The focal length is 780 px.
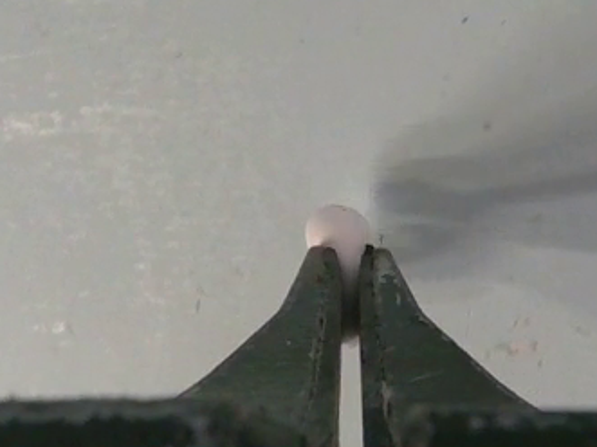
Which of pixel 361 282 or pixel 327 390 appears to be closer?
pixel 327 390

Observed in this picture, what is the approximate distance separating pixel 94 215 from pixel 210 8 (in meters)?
0.065

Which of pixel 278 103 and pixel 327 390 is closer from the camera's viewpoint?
pixel 327 390

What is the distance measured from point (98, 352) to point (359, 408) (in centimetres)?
15.6

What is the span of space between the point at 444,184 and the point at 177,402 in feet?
0.402

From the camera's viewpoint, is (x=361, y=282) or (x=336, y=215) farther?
(x=336, y=215)

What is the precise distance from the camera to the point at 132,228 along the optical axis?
0.624 ft

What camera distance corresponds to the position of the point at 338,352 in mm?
93

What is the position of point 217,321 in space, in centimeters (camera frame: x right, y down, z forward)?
(-2.0, 2.4, 19.5)

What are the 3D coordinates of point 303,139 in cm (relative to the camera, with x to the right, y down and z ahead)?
(0.1, -1.7, 16.0)

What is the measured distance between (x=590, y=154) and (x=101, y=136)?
4.21 inches

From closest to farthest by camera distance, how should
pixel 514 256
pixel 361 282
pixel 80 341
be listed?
pixel 361 282
pixel 514 256
pixel 80 341

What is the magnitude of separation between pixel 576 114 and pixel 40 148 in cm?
12.3

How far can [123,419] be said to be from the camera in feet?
0.115

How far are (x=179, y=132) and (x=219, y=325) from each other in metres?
0.052

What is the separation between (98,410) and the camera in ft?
0.117

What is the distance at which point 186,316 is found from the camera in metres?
0.198

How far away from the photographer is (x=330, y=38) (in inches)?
5.76

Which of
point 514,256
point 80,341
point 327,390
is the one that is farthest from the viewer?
point 80,341

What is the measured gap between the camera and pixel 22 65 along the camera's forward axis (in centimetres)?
17.8

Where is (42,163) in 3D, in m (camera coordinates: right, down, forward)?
(-0.061, -0.015, 0.191)

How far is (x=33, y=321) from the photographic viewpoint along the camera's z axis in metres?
0.222

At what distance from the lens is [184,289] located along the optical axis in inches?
7.62
